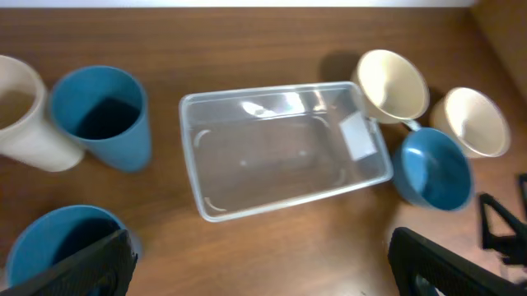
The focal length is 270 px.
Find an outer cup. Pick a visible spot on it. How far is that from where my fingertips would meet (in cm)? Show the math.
Where the fingertips would meet: at (261, 243), depth: about 9.5 cm
Outer cup: at (389, 78), depth: about 63.6 cm
Forward = object depth - fingertip depth = 63.6 - 9.5 = 54.1 cm
Right of the fingertips: about 29.9 cm
Down from the fingertips: about -20.1 cm
Distance = sqrt(forward^2 + right^2 + down^2) = sqrt(54.1^2 + 29.9^2 + (-20.1)^2) = 65.0 cm
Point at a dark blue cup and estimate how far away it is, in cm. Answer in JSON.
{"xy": [76, 225], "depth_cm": 27.7}
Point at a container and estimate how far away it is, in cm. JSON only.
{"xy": [284, 146], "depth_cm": 51.3}
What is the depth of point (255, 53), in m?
0.571
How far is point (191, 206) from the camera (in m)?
0.430
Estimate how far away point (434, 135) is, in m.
0.556
